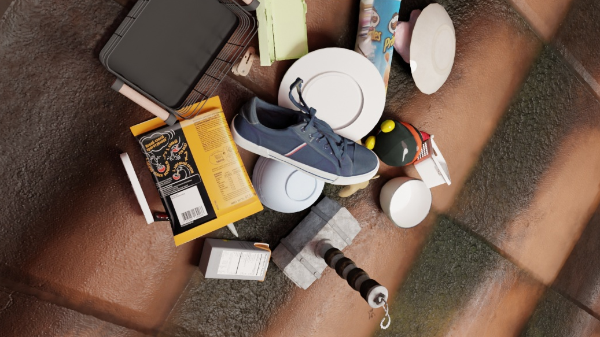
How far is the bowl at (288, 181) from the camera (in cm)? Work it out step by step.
Opposite edges: (253, 168), (318, 199)
Actual size ≈ 14.0 cm
Size in pixels = √((318 - 253)² + (199 - 168)²) = 72 px
Focal length ≈ 530 px
Depth = focal length · actual size / size in pixels = 530 · 14.0 / 72 = 103.1 cm
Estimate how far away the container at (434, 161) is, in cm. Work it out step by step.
Opposite edges: (428, 139), (450, 184)
Actual size ≈ 11.0 cm
Size in pixels = √((450 - 428)² + (184 - 139)²) = 50 px
Depth = focal length · actual size / size in pixels = 530 · 11.0 / 50 = 116.6 cm
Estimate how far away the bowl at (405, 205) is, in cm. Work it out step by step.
Opposite edges: (379, 201), (431, 201)
Actual size ≈ 11.6 cm
Size in pixels = 431 - 379 = 52 px
Depth = focal length · actual size / size in pixels = 530 · 11.6 / 52 = 118.2 cm
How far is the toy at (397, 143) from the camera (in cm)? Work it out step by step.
Opposite edges: (365, 144), (430, 144)
Actual size ≈ 13.8 cm
Size in pixels = 430 - 365 = 65 px
Depth = focal length · actual size / size in pixels = 530 · 13.8 / 65 = 112.5 cm
